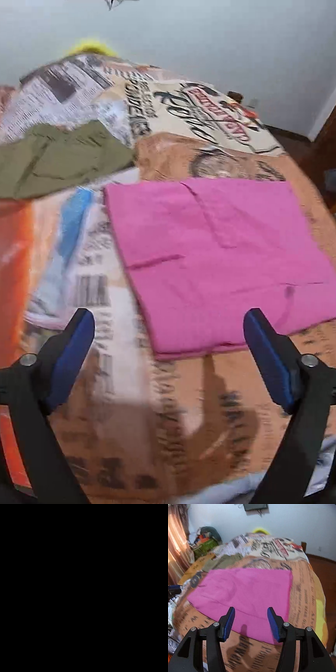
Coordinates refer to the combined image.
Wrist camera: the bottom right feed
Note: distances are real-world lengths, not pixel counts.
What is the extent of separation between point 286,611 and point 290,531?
1510 millimetres

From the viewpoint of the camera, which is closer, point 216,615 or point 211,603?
point 216,615

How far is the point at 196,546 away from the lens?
121.5 cm

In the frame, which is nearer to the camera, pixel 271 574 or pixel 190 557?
pixel 271 574

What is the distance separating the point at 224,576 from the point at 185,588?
0.384m

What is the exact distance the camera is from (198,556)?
4.517 feet

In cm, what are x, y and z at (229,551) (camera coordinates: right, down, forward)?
(-19.8, -33.3, 65.4)

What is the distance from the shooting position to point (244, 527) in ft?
3.928

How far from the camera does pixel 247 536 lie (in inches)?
26.11

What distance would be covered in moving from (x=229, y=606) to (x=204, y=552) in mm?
1623

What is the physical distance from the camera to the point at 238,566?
1.199 ft

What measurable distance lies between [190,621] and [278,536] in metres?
1.627

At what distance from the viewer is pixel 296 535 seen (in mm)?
1060

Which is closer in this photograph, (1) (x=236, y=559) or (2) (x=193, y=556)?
(1) (x=236, y=559)

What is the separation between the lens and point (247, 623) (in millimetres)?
164

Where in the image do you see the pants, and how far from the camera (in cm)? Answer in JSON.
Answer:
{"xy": [242, 592], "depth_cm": 22.7}

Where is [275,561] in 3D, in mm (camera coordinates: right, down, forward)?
(115, -129, 365)

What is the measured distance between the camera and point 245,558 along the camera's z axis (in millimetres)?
429
